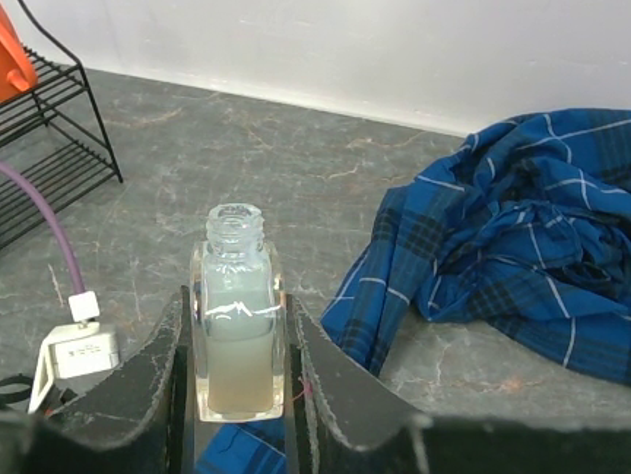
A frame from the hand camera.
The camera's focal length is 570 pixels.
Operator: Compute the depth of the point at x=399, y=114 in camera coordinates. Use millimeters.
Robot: ~791 millimeters.
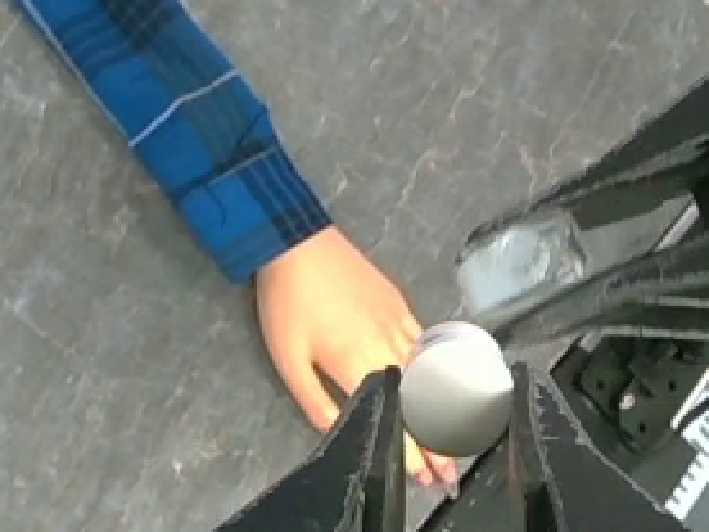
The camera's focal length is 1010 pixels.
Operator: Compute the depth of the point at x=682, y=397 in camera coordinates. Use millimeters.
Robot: ~664 millimeters.
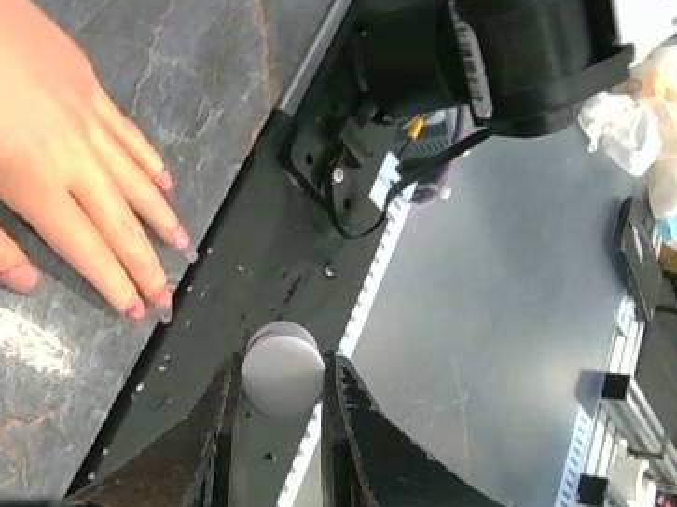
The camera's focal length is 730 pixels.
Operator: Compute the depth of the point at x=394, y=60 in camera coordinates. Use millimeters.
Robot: ~418 millimeters.
